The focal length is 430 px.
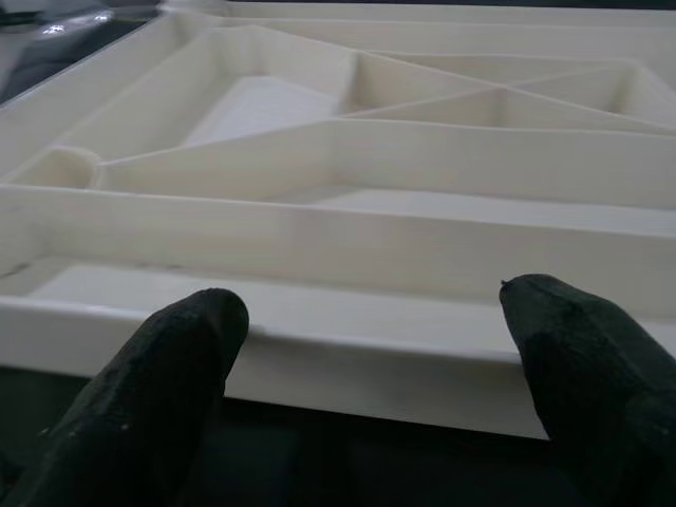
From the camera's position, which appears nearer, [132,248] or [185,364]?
[185,364]

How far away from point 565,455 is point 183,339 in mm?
68

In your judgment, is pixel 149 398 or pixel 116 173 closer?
pixel 149 398

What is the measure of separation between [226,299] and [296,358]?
0.066ft

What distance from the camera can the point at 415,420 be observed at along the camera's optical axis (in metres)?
0.103

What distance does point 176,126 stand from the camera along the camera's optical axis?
0.215 meters

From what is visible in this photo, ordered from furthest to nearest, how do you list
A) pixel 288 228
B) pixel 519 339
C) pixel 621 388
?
pixel 288 228, pixel 519 339, pixel 621 388

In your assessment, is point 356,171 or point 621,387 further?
point 356,171

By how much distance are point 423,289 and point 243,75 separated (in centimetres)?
20.2

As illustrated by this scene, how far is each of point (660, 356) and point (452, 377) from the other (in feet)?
0.122

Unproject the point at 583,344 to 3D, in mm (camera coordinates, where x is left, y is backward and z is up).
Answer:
(-38, -69, -14)

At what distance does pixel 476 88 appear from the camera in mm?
199

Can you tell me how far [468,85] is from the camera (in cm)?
20.1

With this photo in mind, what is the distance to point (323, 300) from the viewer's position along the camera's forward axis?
0.136 metres

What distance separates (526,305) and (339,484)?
2.42 inches

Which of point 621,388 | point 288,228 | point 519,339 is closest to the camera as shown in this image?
point 621,388

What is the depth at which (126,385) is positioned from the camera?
0.208 ft

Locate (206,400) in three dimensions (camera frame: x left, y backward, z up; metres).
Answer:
(0.025, -0.079, -0.027)

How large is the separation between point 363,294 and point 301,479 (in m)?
0.055

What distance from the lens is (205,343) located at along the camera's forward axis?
78mm

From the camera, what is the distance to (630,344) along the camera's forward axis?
0.065 meters

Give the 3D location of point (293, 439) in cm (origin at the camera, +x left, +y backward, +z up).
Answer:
(1.3, -11.2, -4.8)

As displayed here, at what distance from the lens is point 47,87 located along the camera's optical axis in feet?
0.569
